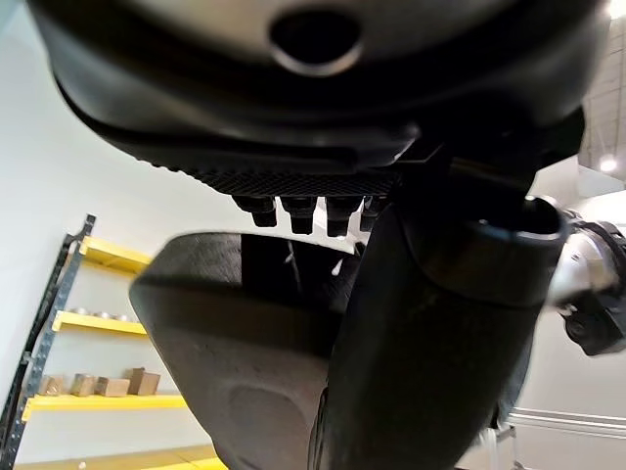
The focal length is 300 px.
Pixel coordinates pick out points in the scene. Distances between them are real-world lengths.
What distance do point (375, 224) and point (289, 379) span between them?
8.7cm

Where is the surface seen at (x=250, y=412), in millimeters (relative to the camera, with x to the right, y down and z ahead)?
(-41, 90, 161)

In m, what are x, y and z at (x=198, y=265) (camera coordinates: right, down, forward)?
(-0.061, 0.009, 0.141)

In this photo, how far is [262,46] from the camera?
0.054 meters

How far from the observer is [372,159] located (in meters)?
0.069

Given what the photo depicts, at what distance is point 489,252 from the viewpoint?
6.0 cm

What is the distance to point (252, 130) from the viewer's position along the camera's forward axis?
62 mm

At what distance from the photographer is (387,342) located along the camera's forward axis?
0.075 meters

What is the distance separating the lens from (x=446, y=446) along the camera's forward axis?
0.084 m

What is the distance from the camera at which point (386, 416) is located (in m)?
0.081

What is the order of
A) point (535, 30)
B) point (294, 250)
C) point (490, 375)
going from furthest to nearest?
1. point (294, 250)
2. point (490, 375)
3. point (535, 30)

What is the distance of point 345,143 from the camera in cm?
6.5

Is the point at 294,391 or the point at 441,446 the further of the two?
the point at 294,391

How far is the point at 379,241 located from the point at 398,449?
6.2cm

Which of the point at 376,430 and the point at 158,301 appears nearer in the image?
the point at 376,430

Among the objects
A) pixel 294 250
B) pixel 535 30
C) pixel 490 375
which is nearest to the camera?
pixel 535 30

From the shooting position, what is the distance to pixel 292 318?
12.0cm

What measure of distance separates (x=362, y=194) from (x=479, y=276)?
0.124 feet

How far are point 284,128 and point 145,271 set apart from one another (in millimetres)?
131

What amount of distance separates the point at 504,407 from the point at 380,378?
0.517 ft

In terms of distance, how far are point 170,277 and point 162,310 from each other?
18 millimetres

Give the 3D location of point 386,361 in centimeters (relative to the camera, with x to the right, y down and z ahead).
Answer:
(1.5, 2.9, 7.6)

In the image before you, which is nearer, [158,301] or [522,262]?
[522,262]
